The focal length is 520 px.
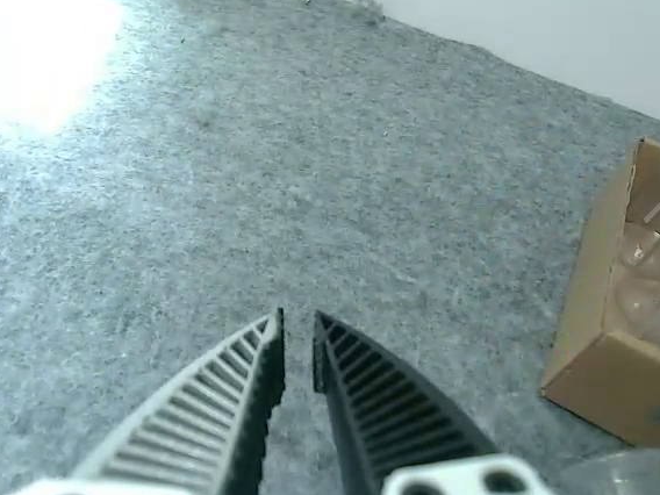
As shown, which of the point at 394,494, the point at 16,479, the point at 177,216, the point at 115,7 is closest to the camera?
the point at 394,494

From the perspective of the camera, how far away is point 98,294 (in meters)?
0.214

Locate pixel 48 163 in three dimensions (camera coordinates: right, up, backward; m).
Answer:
(-0.133, 0.040, -0.253)

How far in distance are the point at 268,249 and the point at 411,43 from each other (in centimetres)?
21.6

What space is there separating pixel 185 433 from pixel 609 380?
16.3 cm

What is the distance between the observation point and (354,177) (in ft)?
0.904

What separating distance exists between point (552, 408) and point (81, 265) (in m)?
0.200

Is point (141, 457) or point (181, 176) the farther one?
point (181, 176)

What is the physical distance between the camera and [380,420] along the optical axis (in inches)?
3.80

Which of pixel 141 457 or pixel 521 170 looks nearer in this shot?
pixel 141 457

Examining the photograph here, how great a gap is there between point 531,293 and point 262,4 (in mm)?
275

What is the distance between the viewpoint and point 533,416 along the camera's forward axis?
0.204 metres

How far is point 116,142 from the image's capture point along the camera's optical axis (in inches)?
10.50

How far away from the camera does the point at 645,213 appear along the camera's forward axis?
0.288 m

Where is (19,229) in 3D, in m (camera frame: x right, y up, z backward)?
(-0.132, 0.008, -0.228)

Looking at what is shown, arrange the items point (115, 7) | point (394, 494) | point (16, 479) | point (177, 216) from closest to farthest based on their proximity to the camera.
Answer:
point (394, 494) → point (16, 479) → point (177, 216) → point (115, 7)

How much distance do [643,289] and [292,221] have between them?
177mm

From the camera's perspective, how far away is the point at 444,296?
9.24 inches

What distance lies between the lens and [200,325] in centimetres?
21.1

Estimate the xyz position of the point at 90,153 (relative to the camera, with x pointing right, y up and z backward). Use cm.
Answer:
(-11.7, 4.6, -25.9)

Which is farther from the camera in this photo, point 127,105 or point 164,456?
point 127,105

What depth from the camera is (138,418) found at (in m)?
0.098

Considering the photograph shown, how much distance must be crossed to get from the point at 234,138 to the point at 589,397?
0.206 metres
